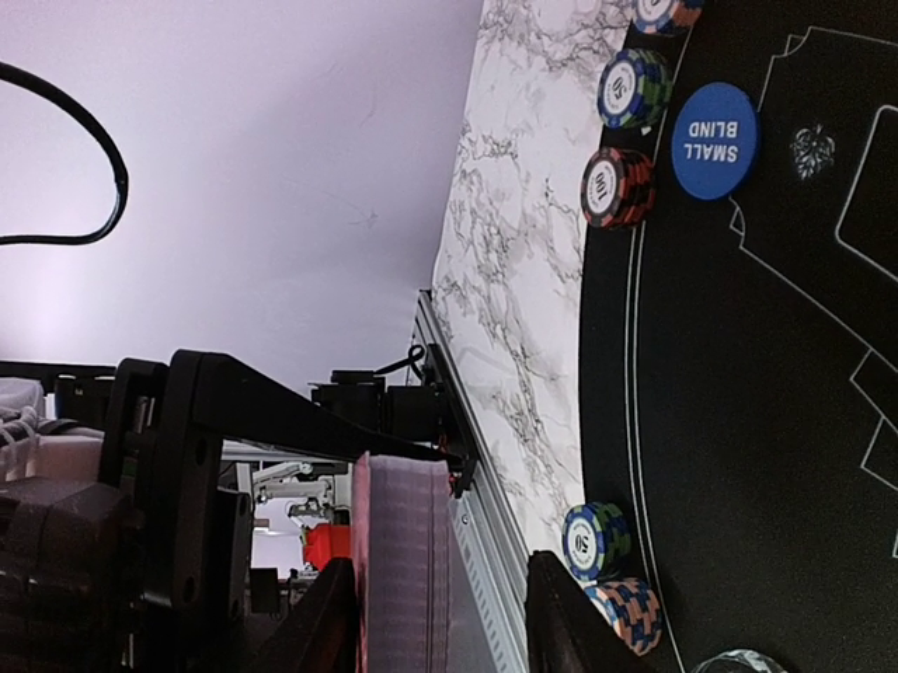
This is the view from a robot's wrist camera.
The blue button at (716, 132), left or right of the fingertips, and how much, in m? right 0.11
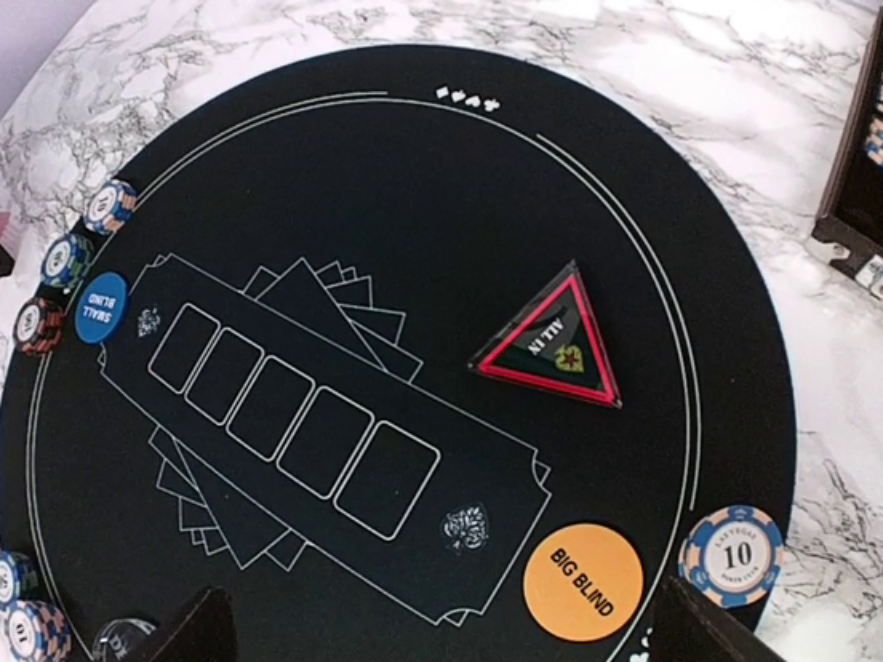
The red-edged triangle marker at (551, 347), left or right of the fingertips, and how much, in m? right 0.05
